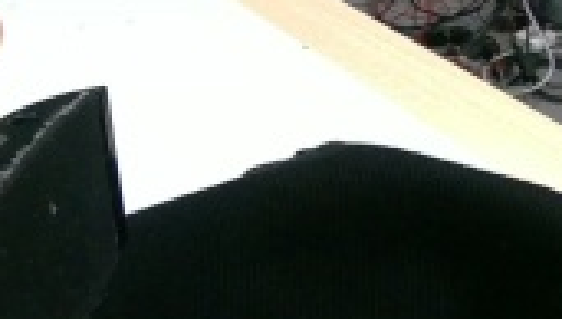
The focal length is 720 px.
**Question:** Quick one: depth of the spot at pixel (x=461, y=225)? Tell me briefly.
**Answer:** Measured from the camera, the spot at pixel (x=461, y=225) is 0.095 m away.

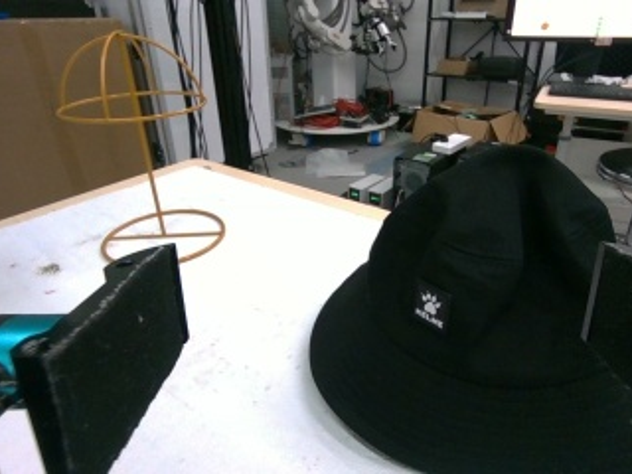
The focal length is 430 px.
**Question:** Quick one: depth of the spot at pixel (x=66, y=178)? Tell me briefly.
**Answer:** Measured from the camera, the spot at pixel (x=66, y=178) is 1.969 m away.

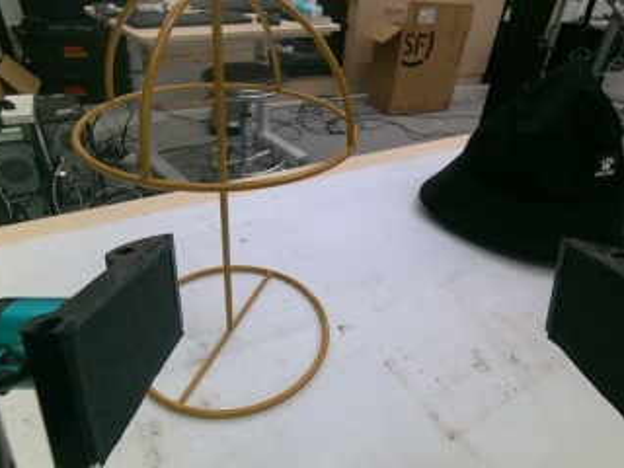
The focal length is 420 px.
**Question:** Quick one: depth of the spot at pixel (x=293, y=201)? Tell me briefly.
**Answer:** Measured from the camera, the spot at pixel (x=293, y=201) is 0.532 m away.

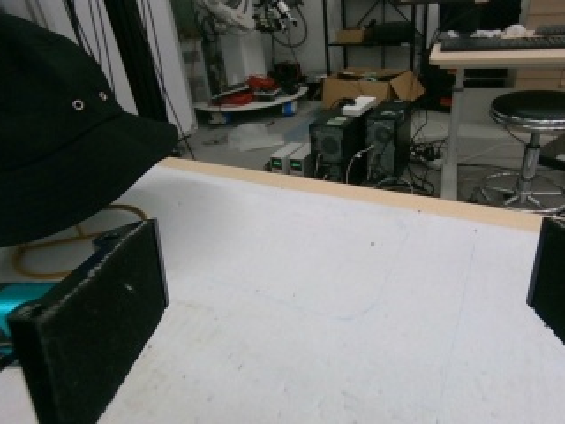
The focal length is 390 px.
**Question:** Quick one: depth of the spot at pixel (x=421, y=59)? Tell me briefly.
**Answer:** Measured from the camera, the spot at pixel (x=421, y=59) is 2.714 m away.

